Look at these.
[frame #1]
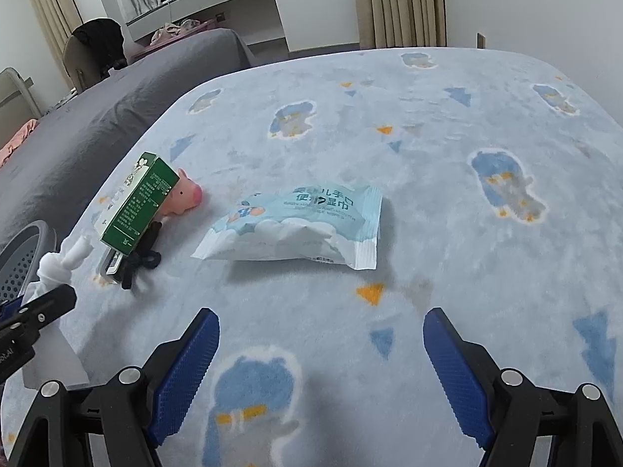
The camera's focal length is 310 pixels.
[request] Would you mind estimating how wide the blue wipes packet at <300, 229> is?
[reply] 4.2 cm
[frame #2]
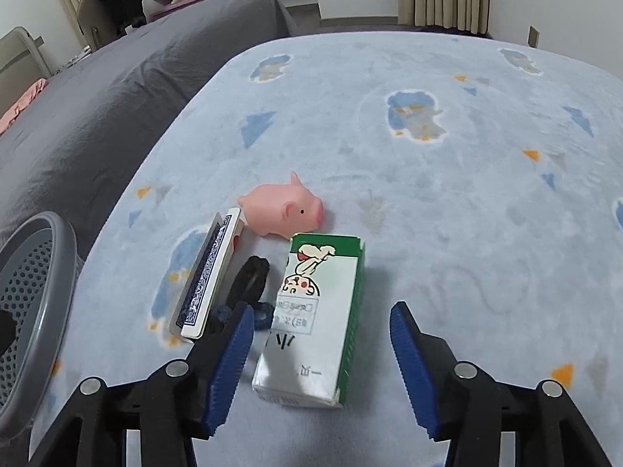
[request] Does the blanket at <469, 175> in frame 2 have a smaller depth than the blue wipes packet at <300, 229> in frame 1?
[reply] no
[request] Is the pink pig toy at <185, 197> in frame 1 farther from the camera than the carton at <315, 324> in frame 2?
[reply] yes
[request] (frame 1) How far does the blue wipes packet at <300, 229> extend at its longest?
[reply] 10.1 cm
